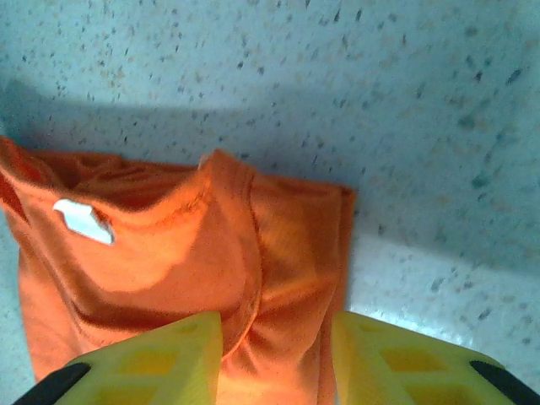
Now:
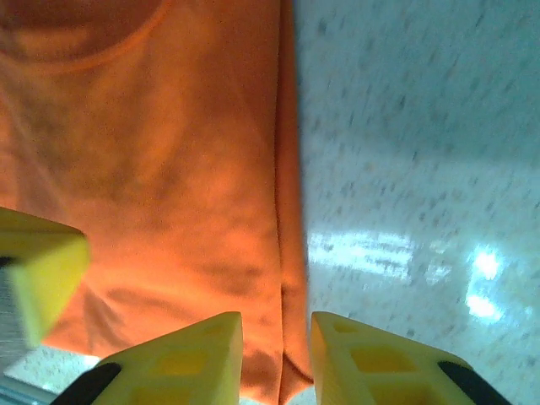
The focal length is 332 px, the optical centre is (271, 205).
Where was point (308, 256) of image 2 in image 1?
out of view
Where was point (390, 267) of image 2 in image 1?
out of view
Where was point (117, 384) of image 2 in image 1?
on the gripper
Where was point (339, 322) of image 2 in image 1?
on the gripper
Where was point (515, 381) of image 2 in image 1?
out of view
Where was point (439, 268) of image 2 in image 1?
out of view
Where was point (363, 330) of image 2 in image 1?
on the gripper
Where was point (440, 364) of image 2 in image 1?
on the gripper
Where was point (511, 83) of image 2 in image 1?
out of view
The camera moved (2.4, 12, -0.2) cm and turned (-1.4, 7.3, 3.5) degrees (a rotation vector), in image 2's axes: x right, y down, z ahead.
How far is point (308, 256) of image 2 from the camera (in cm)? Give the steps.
In image 1: out of view, so can't triangulate
Estimated depth ≈ 16.5 cm
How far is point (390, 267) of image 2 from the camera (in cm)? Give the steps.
In image 1: out of view, so can't triangulate
Estimated depth ≈ 15.3 cm
